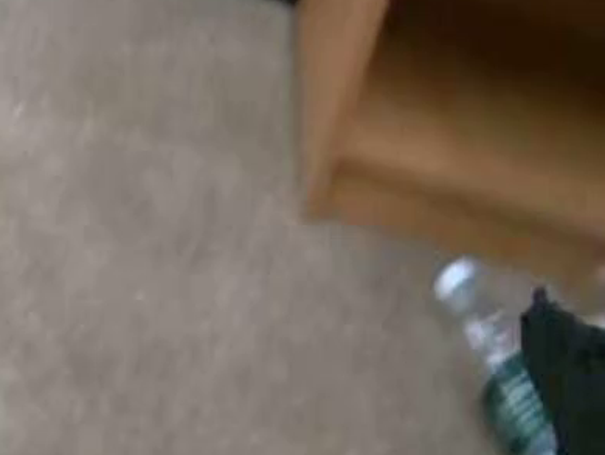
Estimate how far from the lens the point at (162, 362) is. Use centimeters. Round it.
The camera sees the point at (162, 362) at a depth of 59 cm.
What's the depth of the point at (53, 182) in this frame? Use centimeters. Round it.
The point at (53, 182) lies at roughly 67 cm from the camera.
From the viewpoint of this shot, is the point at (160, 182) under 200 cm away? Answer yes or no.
Yes
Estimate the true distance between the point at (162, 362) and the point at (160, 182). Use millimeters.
The straight-line distance between the point at (162, 362) and the point at (160, 182) is 169 mm.
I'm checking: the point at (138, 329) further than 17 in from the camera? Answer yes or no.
Yes
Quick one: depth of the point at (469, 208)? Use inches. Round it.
Along the camera's viewing axis, the point at (469, 208) is 30 in out.
